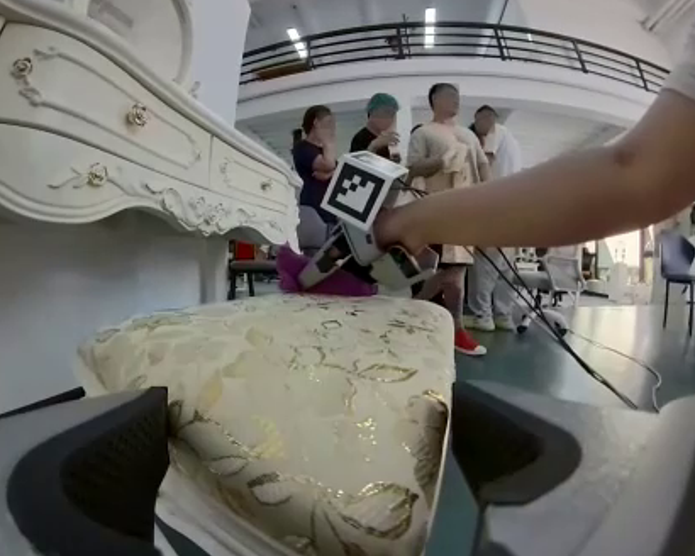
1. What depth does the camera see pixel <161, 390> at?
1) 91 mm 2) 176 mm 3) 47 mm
1)
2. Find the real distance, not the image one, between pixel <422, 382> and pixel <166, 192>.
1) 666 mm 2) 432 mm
2)
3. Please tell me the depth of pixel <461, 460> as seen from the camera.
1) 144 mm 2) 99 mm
2)
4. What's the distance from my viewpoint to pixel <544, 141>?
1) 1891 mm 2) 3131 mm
2)
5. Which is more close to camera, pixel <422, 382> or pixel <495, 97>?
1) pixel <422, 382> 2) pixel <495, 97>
1)
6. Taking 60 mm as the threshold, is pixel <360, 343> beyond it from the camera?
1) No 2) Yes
2)
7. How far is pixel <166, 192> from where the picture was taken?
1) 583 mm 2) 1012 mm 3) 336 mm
3)
